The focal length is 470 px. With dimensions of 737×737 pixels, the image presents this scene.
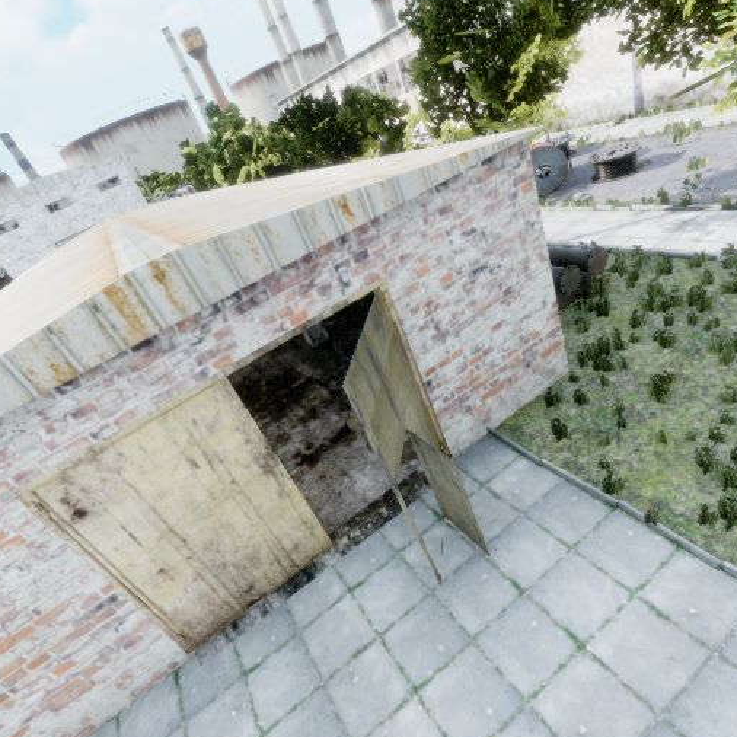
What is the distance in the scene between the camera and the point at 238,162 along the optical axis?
1200 inches

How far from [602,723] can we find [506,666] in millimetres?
1190

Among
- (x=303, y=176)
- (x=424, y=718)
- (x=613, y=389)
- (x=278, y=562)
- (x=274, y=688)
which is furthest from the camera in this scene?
(x=303, y=176)

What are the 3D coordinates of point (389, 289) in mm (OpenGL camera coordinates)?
(350, 1271, -7575)

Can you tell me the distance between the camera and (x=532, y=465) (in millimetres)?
8438

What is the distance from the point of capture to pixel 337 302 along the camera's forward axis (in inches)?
284

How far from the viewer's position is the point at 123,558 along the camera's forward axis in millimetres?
6731

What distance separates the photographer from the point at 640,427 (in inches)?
324

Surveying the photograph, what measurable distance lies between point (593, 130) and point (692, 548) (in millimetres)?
29681

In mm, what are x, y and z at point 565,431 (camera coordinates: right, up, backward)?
(3689, -1191, -8551)

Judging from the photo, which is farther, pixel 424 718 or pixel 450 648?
pixel 450 648

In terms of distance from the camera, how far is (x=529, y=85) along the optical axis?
1234cm

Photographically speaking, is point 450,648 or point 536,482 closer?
point 450,648

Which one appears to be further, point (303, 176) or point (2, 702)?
point (303, 176)

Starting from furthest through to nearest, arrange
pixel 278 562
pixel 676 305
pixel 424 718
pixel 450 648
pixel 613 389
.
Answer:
pixel 676 305 → pixel 613 389 → pixel 278 562 → pixel 450 648 → pixel 424 718

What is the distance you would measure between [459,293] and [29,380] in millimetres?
6333

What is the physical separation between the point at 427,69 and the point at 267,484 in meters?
15.4

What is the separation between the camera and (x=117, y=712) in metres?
7.37

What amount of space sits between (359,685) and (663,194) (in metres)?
16.9

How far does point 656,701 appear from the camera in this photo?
4.95 m

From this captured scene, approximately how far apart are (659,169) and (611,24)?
12986 millimetres

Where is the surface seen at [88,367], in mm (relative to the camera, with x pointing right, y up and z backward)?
(-3336, -1, -5663)

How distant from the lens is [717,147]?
18.4 m
